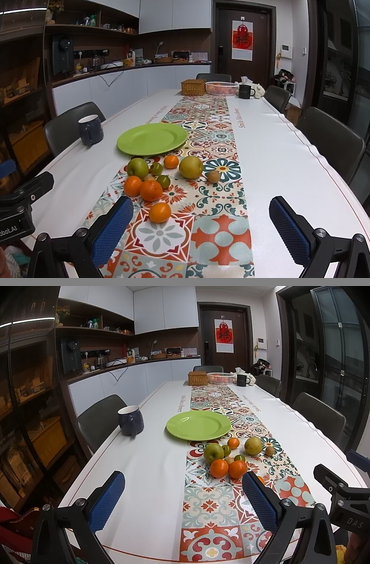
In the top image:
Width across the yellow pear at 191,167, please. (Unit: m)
0.050 m
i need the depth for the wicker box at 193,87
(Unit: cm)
111.6 cm
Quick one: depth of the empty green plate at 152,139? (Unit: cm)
50.4 cm
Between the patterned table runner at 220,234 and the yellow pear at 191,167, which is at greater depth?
the yellow pear
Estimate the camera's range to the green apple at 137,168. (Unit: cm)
31.4 cm
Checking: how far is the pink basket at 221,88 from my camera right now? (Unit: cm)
113.4 cm
